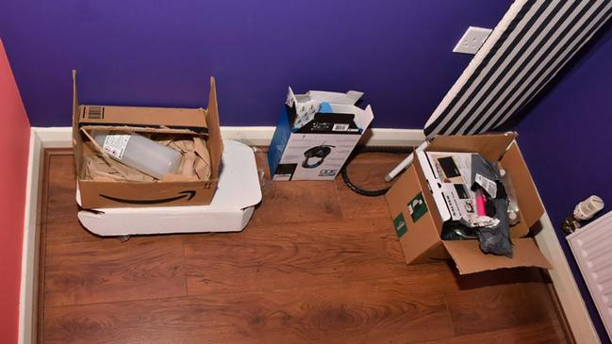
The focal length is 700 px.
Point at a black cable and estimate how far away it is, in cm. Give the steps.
Location: (369, 150)
Edges: (349, 188), (405, 147)
Size in pixels = √((405 - 349)² + (188 - 147)²) = 69 px
True size ≈ 28.2 cm
Distance from the camera = focal length · true size / size in pixels = 700 · 28.2 / 69 = 286.1 cm
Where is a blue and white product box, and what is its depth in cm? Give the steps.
Location: (316, 135)
Edges: (272, 174), (362, 93)
Size in pixels = √((362 - 272)² + (174 - 93)²) = 121 px
True size ≈ 42.7 cm
Distance from the camera = focal length · true size / size in pixels = 700 · 42.7 / 121 = 247.0 cm
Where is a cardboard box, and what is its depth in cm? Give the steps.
Location: (195, 216)
Edges: (88, 229), (257, 184)
Size in pixels = √((257 - 88)² + (229 - 184)²) = 175 px
True size ≈ 58.8 cm
Distance from the camera = focal length · true size / size in pixels = 700 · 58.8 / 175 = 235.2 cm
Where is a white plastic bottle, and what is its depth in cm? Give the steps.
Location: (140, 153)
Edges: (92, 134), (178, 167)
Size in pixels = √((178 - 92)² + (167 - 134)²) = 92 px
True size ≈ 29.7 cm
Distance from the camera = focal length · true size / size in pixels = 700 · 29.7 / 92 = 226.0 cm
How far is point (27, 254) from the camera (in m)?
2.175
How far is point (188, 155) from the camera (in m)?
2.337
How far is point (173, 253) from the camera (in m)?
2.391
